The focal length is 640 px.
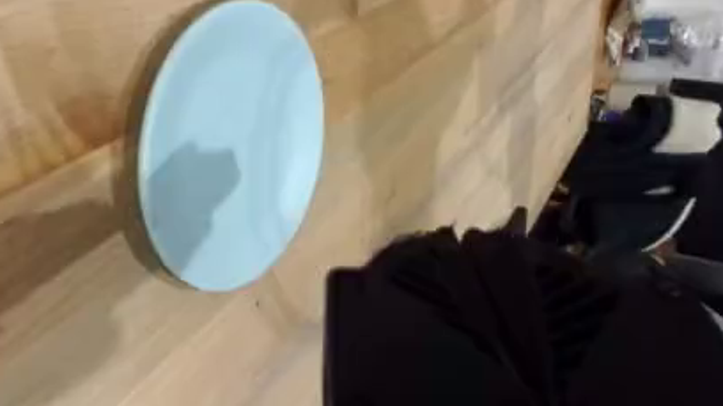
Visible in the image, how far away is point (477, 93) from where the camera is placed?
1.735ft

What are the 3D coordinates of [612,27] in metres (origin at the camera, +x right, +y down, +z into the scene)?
(0.790, -0.557, 2.111)

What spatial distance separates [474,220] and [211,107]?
15.47 inches

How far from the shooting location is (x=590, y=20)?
3.032 feet

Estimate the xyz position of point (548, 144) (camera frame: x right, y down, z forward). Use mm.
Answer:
(230, -73, 819)

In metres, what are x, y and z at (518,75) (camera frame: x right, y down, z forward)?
(0.149, -0.122, 0.630)

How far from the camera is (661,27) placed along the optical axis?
2.38 meters

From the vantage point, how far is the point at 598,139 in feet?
5.59

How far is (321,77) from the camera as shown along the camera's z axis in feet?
1.02

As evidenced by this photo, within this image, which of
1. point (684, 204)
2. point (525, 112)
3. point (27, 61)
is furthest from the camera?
point (684, 204)

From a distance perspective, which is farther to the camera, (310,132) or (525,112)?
(525,112)

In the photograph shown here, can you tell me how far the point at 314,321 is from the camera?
0.35m

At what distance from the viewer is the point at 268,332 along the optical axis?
309 millimetres

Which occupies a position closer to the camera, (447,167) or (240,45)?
(240,45)

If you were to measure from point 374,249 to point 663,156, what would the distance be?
1.52 m

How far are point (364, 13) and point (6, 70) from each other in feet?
0.68

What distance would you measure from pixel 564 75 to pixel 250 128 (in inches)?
25.94

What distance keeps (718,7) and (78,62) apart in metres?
2.64

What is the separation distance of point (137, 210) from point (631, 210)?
5.950 feet

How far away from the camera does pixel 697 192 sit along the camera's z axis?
72.18 inches

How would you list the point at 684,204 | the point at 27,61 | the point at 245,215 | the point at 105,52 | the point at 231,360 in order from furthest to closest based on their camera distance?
the point at 684,204 > the point at 231,360 > the point at 245,215 > the point at 105,52 > the point at 27,61

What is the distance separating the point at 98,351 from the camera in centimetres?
21.3

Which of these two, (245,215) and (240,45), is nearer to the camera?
(240,45)
